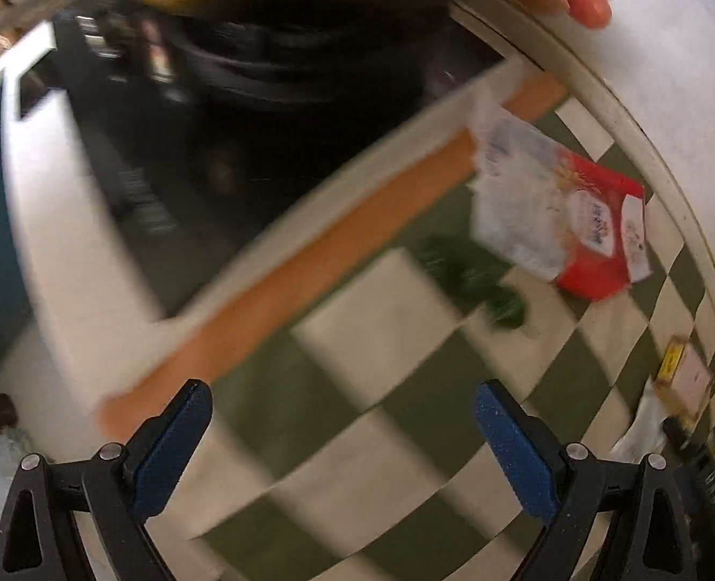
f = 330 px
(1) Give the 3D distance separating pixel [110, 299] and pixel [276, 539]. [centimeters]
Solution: 20.2 cm
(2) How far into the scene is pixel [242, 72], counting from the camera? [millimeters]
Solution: 193 mm
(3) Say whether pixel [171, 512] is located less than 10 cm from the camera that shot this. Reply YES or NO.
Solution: NO
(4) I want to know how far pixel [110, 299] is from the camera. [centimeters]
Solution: 18.5 cm
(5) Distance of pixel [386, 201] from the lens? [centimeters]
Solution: 21.8 cm
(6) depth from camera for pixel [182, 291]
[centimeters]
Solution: 19.3 cm
